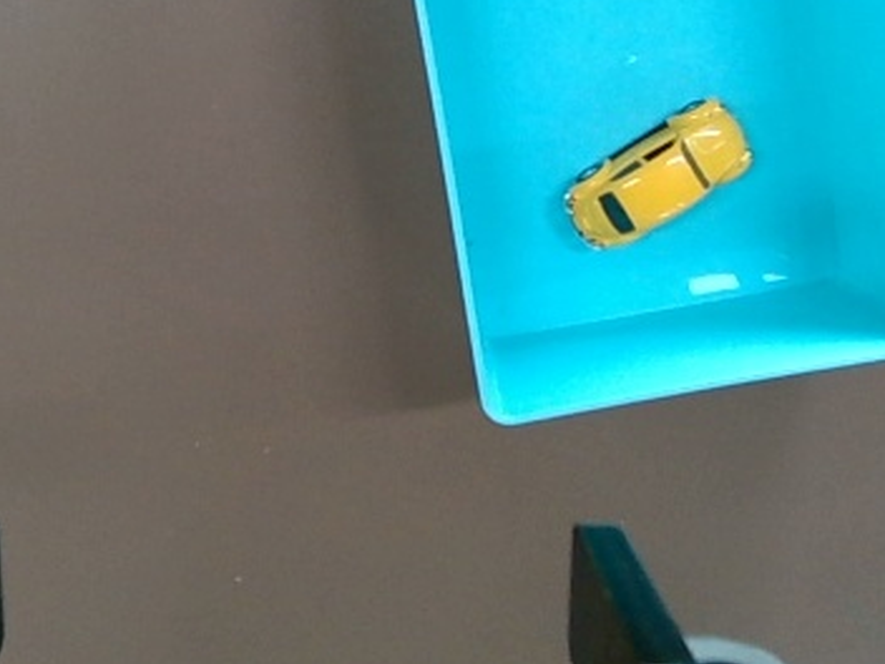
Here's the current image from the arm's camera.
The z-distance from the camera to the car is 53.1 centimetres.
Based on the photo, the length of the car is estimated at 10.6 centimetres.
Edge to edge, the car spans 4.7 centimetres.
